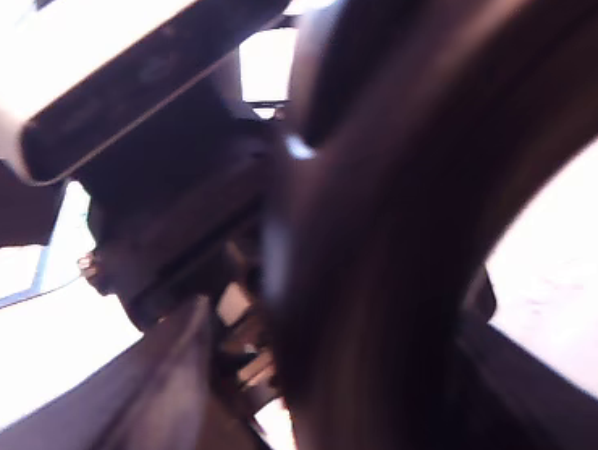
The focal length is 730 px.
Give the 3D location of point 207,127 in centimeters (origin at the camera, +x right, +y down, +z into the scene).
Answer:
(-2.7, -2.9, 21.6)

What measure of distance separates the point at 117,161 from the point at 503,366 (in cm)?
13.8

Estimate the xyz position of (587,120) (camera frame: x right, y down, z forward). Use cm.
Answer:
(3.3, -1.2, 8.4)

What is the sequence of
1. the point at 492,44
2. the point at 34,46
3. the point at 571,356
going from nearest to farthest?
1. the point at 492,44
2. the point at 34,46
3. the point at 571,356

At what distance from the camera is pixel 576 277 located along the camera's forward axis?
1.064 ft

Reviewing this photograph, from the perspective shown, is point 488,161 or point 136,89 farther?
point 136,89

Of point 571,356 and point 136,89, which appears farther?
point 571,356

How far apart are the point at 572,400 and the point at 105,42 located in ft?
0.377

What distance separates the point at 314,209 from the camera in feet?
0.317

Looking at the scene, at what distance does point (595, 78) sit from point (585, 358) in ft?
0.777

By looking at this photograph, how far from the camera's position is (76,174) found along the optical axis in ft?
0.691

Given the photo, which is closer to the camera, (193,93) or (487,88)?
(487,88)

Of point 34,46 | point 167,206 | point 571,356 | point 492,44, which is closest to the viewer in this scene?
point 492,44

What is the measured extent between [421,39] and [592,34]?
1.9 centimetres

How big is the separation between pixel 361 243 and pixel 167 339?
36 millimetres

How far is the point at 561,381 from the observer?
10.0 centimetres

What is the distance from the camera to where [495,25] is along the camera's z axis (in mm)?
78

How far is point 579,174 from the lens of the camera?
373mm

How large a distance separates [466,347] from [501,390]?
0.52 inches

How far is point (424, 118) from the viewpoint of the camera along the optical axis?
85 mm

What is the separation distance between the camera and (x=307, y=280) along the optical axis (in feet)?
0.329

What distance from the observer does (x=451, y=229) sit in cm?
9.2

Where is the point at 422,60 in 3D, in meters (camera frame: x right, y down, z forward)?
(0.014, -0.019, 0.084)
